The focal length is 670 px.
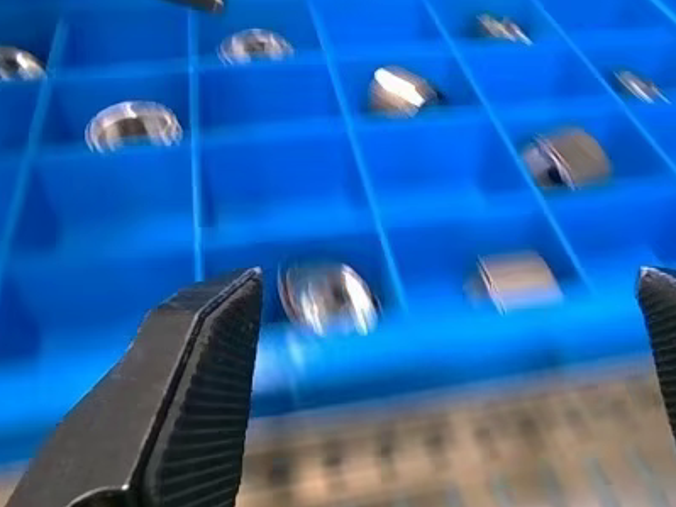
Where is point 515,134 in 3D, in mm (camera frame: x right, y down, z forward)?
(69, -46, 255)

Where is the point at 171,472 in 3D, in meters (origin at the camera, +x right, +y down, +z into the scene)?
(-0.016, 0.021, 0.067)

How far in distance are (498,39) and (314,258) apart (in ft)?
0.52

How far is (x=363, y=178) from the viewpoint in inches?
8.95

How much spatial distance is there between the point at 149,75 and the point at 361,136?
89 mm

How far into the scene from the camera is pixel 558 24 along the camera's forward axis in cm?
32.8

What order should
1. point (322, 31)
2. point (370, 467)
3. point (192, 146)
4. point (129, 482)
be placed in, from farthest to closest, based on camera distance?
point (322, 31) → point (192, 146) → point (370, 467) → point (129, 482)

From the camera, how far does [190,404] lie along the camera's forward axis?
71 millimetres

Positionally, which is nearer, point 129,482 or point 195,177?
point 129,482

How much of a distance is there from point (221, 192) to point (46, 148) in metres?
0.07

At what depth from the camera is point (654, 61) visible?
0.970ft

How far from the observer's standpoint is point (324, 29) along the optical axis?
1.012ft

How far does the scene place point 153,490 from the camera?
62mm

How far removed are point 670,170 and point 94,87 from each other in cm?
21.8

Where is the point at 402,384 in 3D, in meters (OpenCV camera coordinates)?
(0.016, 0.032, 0.163)

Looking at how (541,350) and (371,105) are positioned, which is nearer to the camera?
(541,350)

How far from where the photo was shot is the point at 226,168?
0.794ft

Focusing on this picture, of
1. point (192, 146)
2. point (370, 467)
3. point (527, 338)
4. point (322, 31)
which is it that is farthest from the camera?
point (322, 31)

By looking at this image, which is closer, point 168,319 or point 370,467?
point 168,319

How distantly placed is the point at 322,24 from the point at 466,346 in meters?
0.20

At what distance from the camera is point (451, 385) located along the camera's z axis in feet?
0.55

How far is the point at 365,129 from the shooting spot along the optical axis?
0.24 m

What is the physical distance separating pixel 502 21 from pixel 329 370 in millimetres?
223
